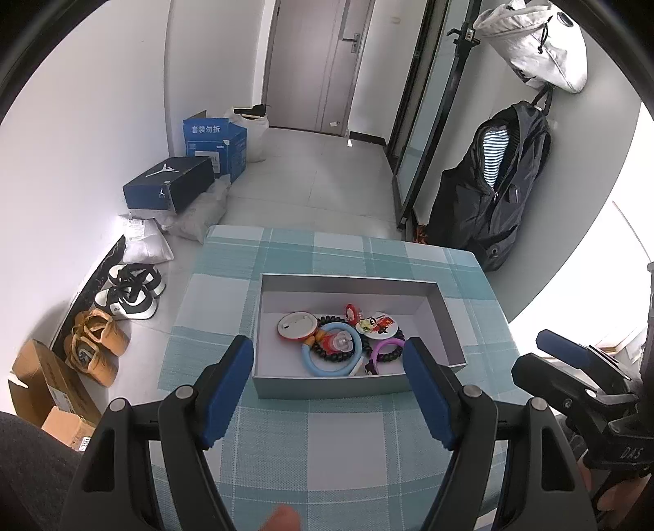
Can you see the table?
yes
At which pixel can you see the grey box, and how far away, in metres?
(327, 386), 0.18 m
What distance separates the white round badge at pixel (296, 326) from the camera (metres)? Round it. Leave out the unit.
0.25
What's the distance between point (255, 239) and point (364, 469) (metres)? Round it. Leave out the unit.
0.30
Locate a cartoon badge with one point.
(378, 325)
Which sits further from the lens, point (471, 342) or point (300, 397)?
point (471, 342)
